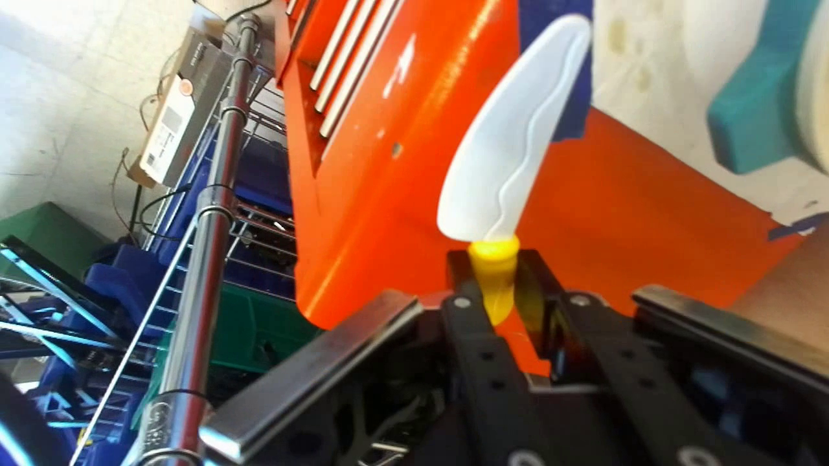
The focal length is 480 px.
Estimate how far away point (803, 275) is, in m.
0.302
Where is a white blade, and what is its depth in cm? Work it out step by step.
Location: (493, 169)
Opposite edges: (478, 112), (550, 140)
Size in pixels = √((550 − 478)² + (140 − 112)²) = 77 px
Physical size ≈ 2.3 cm
Distance = focal length × physical size / size in pixels = 480 × 2.3 / 77 = 14.3 cm
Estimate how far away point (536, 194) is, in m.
0.213
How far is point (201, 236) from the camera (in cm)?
36.9
